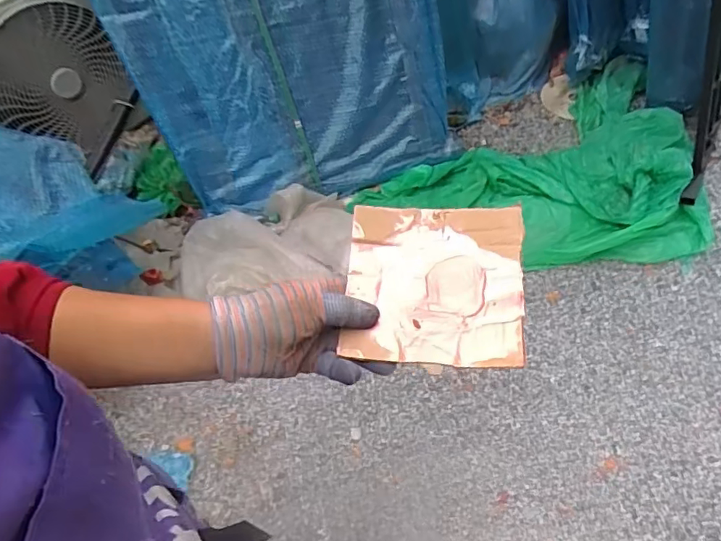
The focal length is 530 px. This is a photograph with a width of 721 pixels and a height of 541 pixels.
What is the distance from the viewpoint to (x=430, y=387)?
1346 mm

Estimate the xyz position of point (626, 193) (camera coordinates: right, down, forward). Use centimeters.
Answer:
(80.2, -23.0, 149.9)

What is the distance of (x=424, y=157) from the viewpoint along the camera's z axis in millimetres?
1622

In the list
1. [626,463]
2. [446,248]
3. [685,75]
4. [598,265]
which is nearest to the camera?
[446,248]

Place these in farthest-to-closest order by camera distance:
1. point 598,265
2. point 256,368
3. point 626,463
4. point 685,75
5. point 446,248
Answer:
1. point 685,75
2. point 598,265
3. point 626,463
4. point 446,248
5. point 256,368

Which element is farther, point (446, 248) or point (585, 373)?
point (585, 373)

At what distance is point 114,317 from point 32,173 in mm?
1160

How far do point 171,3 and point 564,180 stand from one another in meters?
1.11

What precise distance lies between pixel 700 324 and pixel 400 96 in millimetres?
1065

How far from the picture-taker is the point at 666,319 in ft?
4.53

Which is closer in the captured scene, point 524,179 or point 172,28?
point 172,28

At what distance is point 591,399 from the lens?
4.236 ft

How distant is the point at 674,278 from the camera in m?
1.44

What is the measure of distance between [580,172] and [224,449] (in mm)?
1254

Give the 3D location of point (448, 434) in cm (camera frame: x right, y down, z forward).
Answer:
(22.6, 41.3, 129.0)

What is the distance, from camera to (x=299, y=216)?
1.51 metres

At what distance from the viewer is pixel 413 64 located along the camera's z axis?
1.47 meters

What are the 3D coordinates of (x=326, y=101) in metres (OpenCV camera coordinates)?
(-0.083, -0.456, 1.476)

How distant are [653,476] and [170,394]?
1219 millimetres

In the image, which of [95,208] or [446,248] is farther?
[95,208]

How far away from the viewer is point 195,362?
40.5cm

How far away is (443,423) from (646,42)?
5.076ft

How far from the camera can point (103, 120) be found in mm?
1580
